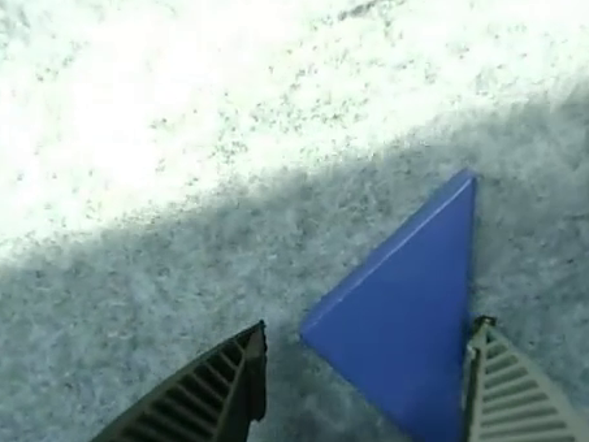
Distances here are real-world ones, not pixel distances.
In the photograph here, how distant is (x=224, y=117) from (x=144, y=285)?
4.1 centimetres

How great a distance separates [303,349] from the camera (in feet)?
0.429

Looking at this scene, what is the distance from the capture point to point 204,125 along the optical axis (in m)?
0.120

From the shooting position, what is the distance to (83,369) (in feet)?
0.446

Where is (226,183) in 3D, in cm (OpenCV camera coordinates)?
(-1.4, -0.8, 12.2)

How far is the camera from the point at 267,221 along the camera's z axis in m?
0.124

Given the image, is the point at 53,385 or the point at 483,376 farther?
the point at 53,385

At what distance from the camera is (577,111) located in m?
0.114

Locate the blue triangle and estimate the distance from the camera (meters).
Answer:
[411, 281], 0.116 meters

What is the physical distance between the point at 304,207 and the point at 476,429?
0.181 feet

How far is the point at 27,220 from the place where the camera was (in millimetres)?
127

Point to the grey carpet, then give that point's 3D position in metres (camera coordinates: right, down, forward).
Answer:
(81, 94), at (-0.043, -0.025, 0.120)

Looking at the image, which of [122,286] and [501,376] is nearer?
[501,376]

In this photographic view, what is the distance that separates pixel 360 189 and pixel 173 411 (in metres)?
0.056

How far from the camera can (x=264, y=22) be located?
114 millimetres

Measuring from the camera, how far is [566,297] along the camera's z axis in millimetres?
123

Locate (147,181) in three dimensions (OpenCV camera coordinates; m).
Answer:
(-0.031, -0.008, 0.123)

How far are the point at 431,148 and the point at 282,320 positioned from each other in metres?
0.048
